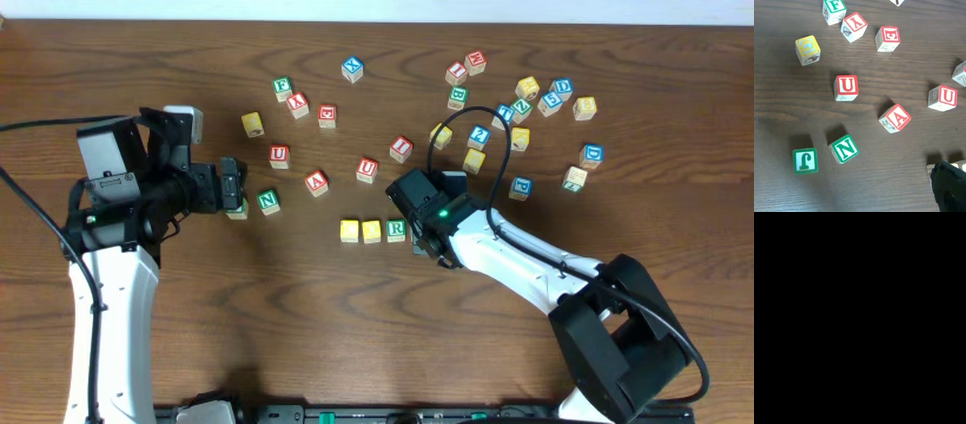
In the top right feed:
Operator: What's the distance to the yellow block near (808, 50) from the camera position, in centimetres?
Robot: 29.4
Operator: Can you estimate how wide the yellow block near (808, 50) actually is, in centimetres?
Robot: 3.6
